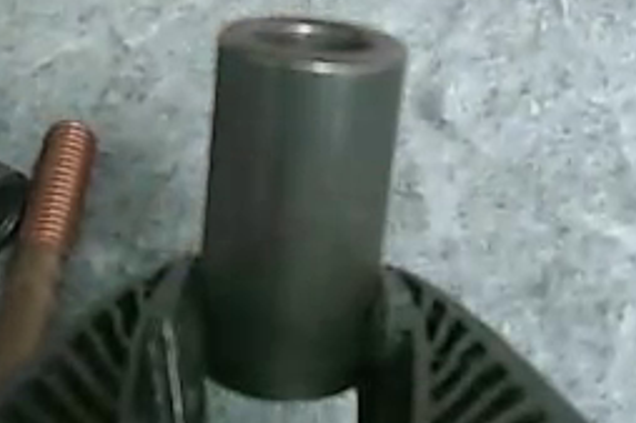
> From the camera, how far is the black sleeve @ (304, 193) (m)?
0.106
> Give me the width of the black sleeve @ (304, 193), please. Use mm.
18
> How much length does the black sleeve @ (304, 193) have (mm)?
38
